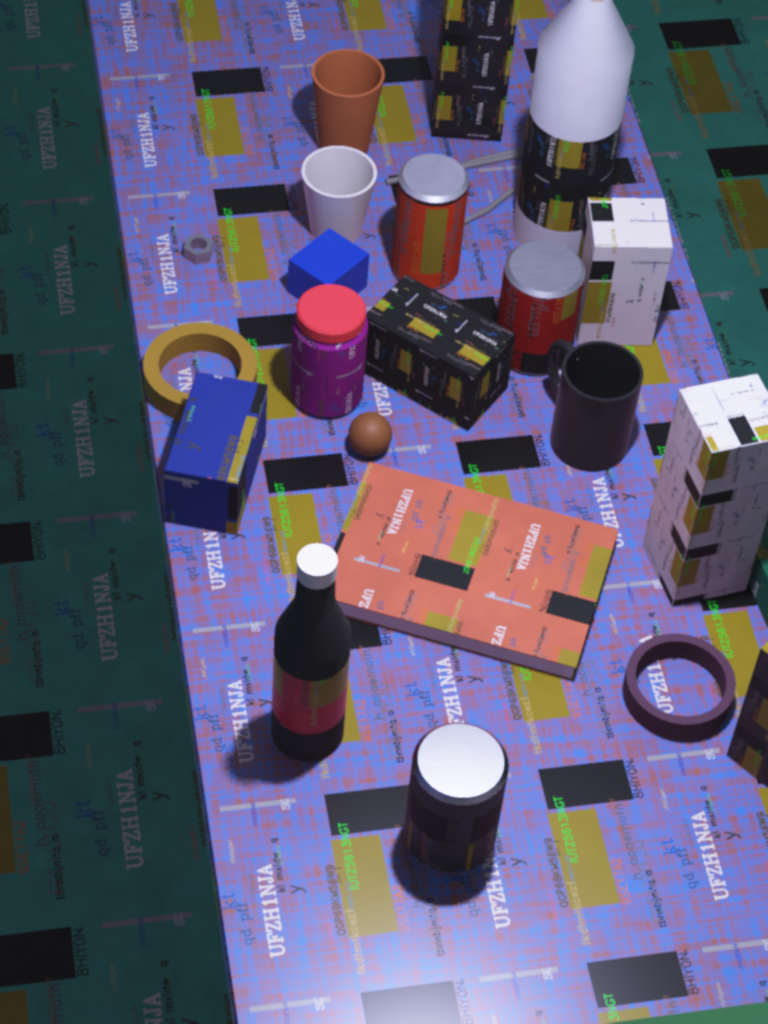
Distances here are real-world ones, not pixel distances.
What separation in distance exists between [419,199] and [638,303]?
225mm

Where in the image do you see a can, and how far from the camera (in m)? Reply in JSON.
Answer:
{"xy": [540, 301], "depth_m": 2.081}

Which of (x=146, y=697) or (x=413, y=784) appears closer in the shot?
(x=413, y=784)

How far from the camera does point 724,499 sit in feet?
6.223

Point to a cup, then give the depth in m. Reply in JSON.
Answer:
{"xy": [346, 97], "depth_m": 2.246}

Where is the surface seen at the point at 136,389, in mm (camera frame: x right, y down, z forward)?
(-350, -173, 3262)

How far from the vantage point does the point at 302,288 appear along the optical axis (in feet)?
7.184

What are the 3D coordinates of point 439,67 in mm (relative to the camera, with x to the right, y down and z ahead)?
(55, -440, 2289)

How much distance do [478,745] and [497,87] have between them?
2.650 ft

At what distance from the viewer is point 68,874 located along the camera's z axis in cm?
277.1

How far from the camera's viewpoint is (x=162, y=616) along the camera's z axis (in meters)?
3.017

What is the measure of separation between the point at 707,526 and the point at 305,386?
398 mm

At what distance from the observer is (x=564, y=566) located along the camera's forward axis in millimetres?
1997

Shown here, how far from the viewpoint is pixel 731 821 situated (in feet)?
6.130

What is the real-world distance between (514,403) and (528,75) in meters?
0.463

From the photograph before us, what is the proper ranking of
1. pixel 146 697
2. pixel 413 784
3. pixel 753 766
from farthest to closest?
pixel 146 697 > pixel 753 766 > pixel 413 784

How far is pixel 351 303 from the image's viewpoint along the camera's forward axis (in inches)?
80.62

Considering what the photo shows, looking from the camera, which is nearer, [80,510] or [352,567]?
[352,567]

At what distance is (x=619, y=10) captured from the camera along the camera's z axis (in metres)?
3.850
